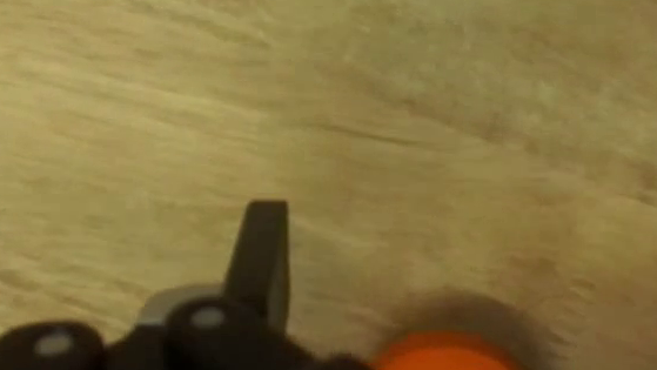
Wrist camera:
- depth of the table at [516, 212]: 7 in
